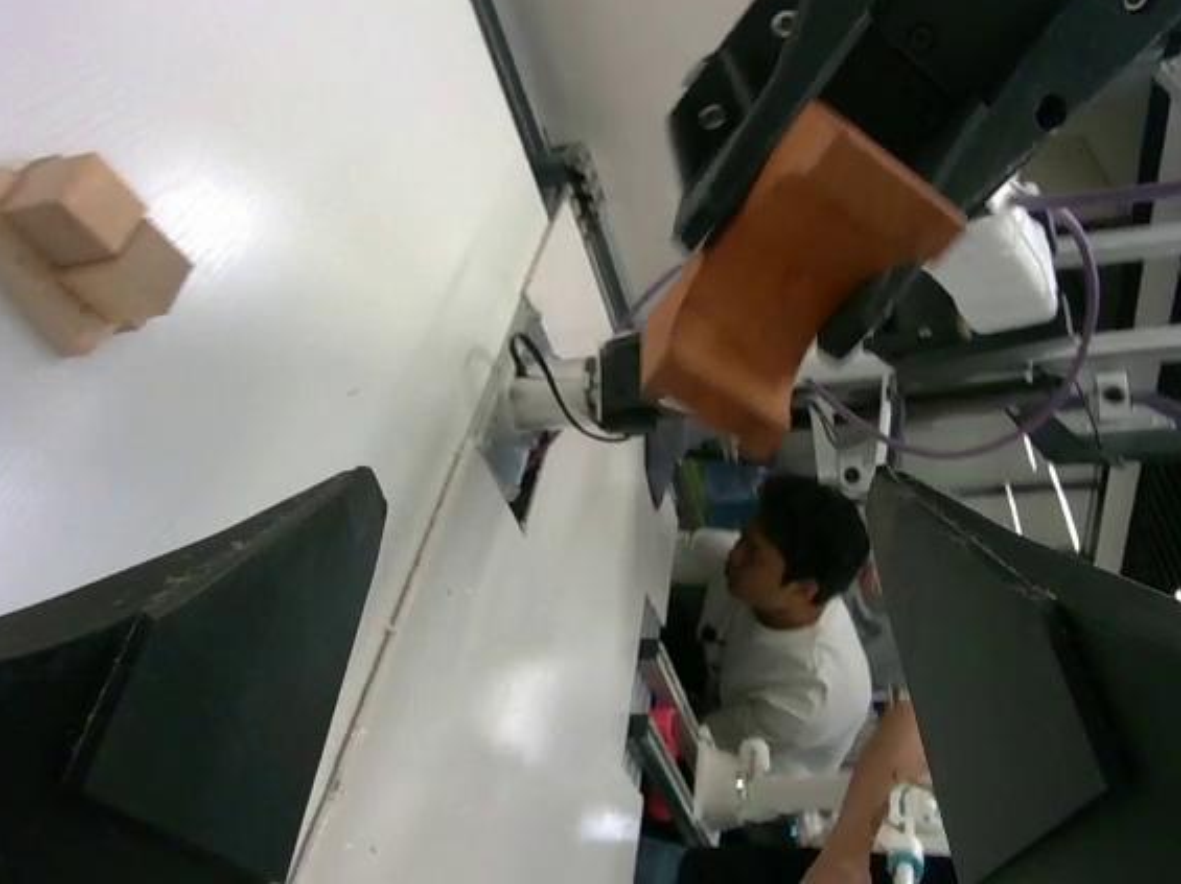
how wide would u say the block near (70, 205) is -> 5.0 cm
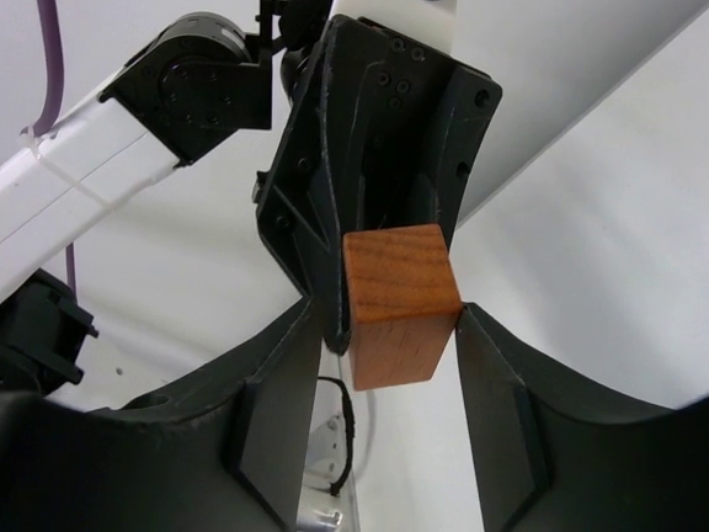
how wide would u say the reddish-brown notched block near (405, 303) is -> 3.1 cm
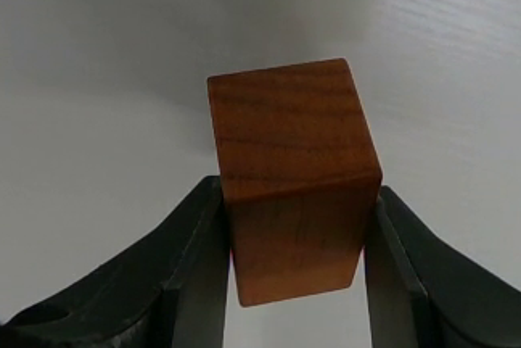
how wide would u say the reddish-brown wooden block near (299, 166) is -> 2.9 cm
